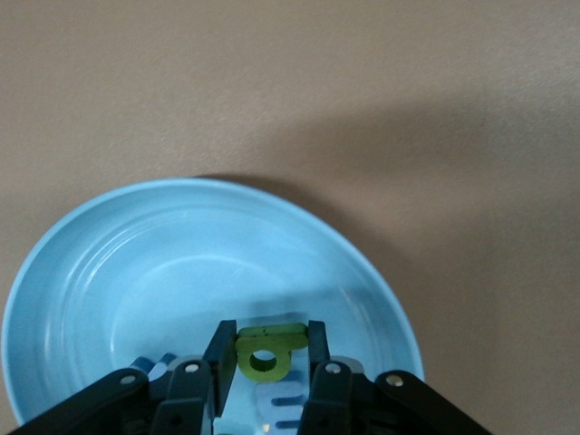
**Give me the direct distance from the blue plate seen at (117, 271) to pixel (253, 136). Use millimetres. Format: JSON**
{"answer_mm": 96}

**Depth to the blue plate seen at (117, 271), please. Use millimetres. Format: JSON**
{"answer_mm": 176}

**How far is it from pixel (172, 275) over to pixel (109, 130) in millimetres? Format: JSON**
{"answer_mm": 77}

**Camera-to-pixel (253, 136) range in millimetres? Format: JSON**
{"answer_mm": 162}

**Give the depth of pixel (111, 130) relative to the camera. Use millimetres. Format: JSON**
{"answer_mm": 169}

